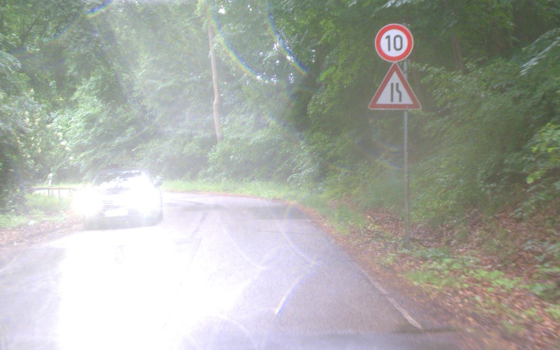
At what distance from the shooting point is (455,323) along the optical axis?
34.9 ft

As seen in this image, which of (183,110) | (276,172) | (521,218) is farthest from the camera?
(183,110)

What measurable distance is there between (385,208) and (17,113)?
10.7 metres

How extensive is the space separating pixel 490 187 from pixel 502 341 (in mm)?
11715

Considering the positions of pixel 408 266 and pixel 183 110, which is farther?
pixel 183 110

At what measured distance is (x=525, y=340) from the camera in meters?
9.33

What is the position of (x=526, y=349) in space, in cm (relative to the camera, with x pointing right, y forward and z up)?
(189, 893, -133)

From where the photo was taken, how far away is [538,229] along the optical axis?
57.9 ft

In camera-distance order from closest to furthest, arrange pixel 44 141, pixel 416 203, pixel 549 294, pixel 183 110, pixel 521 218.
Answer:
pixel 549 294 < pixel 521 218 < pixel 416 203 < pixel 44 141 < pixel 183 110

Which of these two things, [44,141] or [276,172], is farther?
[276,172]

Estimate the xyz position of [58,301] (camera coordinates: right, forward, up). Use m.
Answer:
(-2.38, 12.44, -1.35)

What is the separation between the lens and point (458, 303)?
472 inches

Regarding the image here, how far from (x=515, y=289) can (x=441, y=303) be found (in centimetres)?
169

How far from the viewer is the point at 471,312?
11.2m

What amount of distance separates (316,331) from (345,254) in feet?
27.3

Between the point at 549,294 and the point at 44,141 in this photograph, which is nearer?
the point at 549,294

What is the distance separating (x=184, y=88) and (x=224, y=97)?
8124 mm

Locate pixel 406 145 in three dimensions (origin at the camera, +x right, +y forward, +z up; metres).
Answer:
(4.80, 43.98, 1.09)

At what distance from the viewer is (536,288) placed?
1323 cm

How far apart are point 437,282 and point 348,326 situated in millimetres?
2924

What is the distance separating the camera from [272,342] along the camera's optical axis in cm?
958

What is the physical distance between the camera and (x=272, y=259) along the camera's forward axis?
1737 centimetres

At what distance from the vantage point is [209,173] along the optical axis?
71.1m
